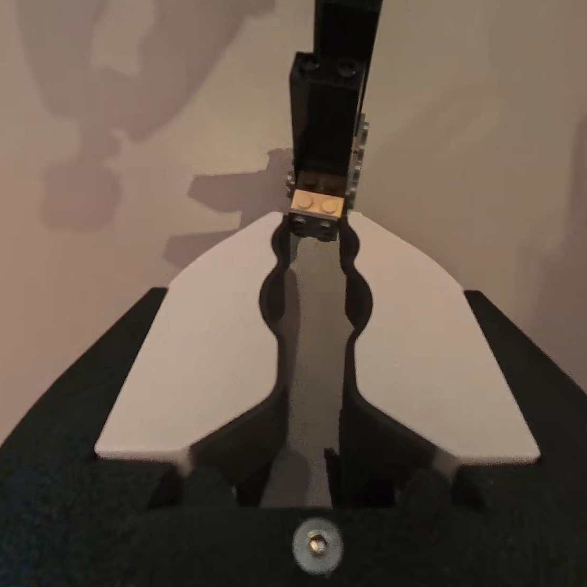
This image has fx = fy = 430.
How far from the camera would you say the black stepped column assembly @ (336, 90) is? 8.8 cm
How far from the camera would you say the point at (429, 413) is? 7.0 cm
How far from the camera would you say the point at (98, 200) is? 14.9 cm
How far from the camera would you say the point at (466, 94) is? 21.3 cm
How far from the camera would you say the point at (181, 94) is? 16.1 cm
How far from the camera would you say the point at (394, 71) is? 19.7 cm
